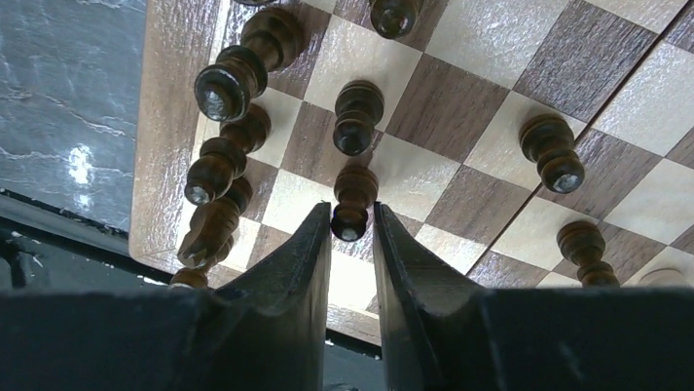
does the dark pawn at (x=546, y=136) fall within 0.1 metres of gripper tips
yes
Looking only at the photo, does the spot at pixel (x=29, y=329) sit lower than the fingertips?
yes
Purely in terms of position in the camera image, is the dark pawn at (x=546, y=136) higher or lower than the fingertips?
higher
